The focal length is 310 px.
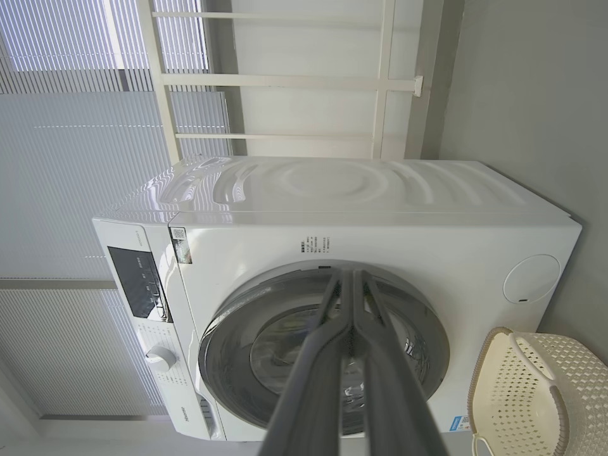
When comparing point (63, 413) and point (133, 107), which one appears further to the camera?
point (63, 413)

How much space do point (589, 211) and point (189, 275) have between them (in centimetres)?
64.9

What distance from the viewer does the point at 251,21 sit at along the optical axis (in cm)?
99.7

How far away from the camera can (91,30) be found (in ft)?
3.54

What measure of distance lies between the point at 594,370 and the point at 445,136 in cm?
81.2

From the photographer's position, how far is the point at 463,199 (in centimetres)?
51.9

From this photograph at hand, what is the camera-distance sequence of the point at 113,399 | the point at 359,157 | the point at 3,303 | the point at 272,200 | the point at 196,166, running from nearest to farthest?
the point at 272,200, the point at 196,166, the point at 359,157, the point at 3,303, the point at 113,399

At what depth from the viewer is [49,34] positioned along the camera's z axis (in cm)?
109.2

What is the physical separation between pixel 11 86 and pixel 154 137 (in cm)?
52.5

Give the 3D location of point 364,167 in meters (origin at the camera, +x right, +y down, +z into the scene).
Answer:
(0.133, -0.134, 0.677)

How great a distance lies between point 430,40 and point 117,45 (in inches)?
40.46

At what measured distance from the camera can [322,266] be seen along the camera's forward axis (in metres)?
0.47

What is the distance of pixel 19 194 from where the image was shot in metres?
1.36

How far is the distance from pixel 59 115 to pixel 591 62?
156.0 centimetres

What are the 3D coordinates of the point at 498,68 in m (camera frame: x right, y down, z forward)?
(0.469, -0.390, 0.696)

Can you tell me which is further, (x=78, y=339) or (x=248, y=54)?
(x=78, y=339)

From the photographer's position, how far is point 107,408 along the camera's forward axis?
1.97 m

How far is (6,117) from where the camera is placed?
1.23 m

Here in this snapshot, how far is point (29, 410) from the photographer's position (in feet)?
6.55

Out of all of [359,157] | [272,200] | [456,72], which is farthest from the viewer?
[359,157]

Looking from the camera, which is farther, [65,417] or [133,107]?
[65,417]

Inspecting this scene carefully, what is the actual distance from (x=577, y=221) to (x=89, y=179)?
1553mm

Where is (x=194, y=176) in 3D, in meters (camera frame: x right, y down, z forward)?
(-0.213, -0.102, 0.644)
